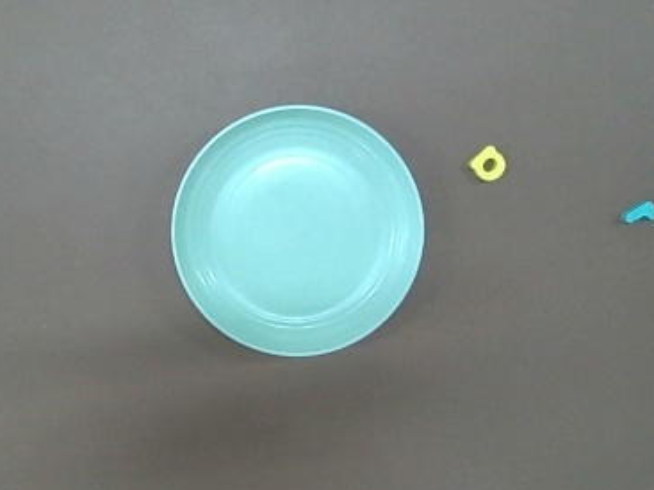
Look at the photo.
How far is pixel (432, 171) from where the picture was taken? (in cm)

57.5

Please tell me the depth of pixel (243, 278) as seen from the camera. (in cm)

55.7

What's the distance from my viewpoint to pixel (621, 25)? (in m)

0.582

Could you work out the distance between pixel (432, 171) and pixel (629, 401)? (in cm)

26.5

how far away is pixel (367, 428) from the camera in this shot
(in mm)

592

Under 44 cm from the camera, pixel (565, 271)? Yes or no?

No.

